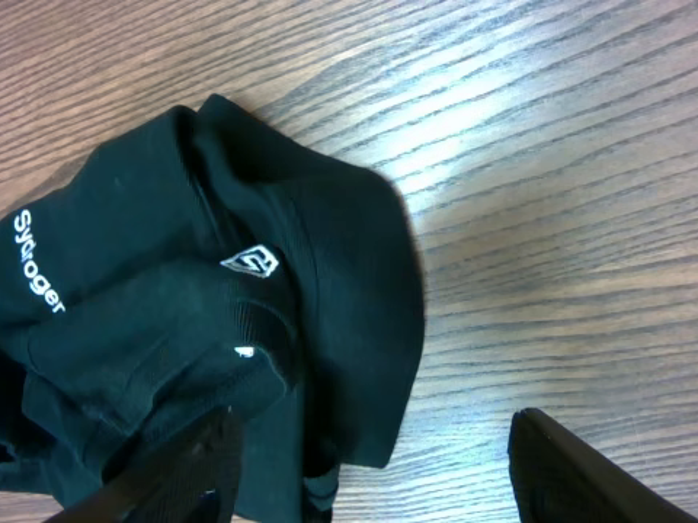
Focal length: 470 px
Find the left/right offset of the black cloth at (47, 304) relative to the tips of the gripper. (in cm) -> 16.7 cm left.
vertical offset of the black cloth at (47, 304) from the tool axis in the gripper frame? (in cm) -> 4.9 cm down.
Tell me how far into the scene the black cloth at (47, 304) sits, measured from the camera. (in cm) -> About 23.8 cm.
